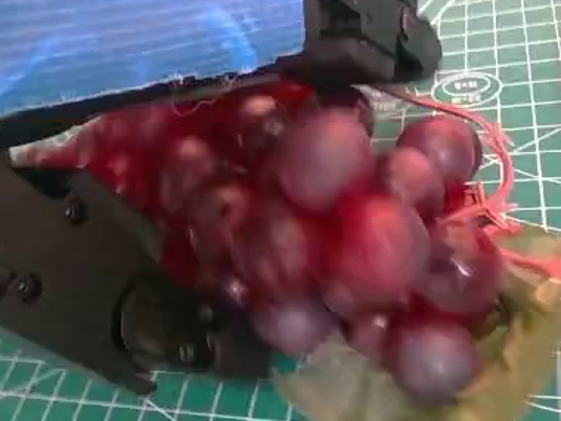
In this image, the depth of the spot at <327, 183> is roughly 102 mm.
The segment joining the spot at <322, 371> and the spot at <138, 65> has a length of 86 mm.
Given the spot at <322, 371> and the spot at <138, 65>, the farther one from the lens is the spot at <322, 371>.
